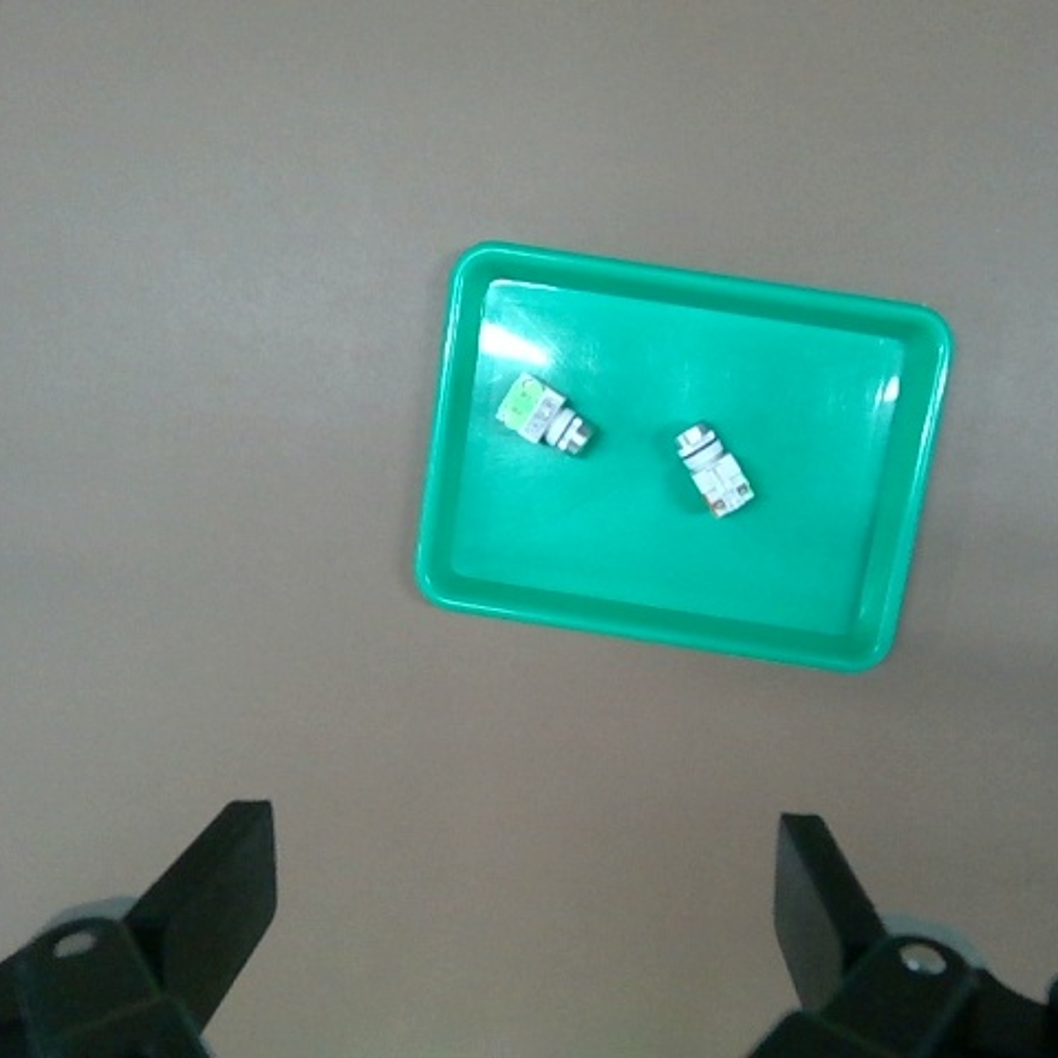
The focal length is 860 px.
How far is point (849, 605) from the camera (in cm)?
61.4
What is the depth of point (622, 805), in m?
0.645
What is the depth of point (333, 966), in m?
0.674
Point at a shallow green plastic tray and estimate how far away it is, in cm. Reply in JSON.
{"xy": [821, 384], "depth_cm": 59.2}
